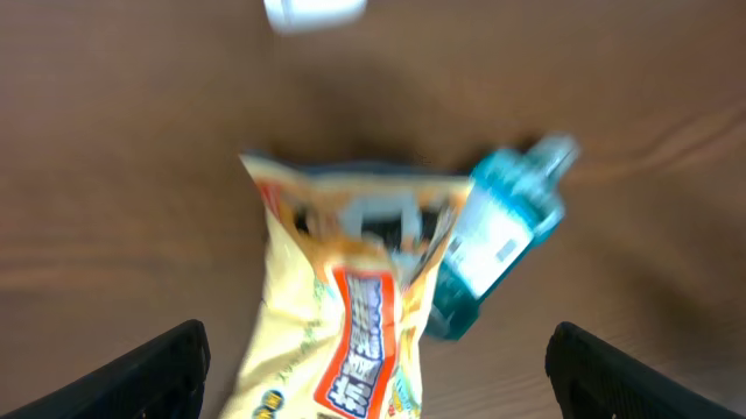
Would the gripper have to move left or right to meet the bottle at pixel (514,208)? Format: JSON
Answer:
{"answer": "right"}
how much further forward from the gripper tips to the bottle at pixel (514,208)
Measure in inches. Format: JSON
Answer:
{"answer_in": 7.1}
